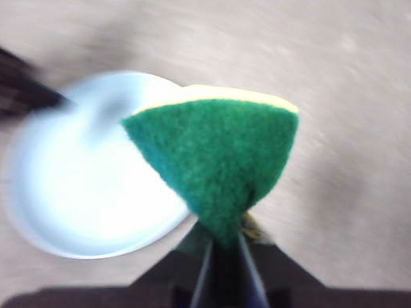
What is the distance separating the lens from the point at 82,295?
0.058m

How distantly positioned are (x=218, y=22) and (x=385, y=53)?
0.203 metres

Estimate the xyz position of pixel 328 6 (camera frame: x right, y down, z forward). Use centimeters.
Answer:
(15.4, -18.5, 43.7)

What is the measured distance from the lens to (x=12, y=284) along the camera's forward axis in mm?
339

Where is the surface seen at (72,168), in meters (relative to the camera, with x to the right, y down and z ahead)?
(-0.136, 0.015, 0.376)

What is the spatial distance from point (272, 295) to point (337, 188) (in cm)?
28.7

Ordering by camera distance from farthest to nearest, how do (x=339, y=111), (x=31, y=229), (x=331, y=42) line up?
(x=331, y=42), (x=339, y=111), (x=31, y=229)

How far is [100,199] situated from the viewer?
357mm

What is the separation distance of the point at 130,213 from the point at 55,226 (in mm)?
70

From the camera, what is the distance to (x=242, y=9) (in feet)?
1.487

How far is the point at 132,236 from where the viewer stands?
1.095 ft

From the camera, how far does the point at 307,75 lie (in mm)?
396

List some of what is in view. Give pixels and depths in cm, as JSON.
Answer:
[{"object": "plate", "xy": [93, 175], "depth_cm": 36.9}, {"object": "cloth", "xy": [218, 159], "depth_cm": 9.9}]

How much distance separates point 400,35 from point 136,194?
346 millimetres

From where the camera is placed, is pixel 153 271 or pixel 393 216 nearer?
pixel 153 271

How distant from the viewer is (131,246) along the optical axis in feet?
1.051

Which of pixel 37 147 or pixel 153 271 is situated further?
pixel 37 147

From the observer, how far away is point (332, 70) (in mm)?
394
